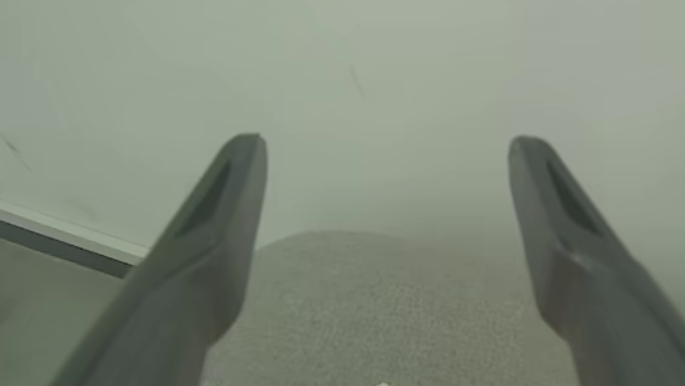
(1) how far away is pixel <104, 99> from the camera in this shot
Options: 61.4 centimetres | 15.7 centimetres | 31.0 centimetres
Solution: 61.4 centimetres
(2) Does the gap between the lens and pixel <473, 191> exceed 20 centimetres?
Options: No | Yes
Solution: Yes
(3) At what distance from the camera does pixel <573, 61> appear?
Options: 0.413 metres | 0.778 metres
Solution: 0.413 metres
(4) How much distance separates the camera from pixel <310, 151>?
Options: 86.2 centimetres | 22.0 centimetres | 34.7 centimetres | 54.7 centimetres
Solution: 54.7 centimetres
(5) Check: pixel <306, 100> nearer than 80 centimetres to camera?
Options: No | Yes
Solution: Yes
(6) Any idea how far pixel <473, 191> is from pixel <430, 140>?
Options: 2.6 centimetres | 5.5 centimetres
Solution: 5.5 centimetres
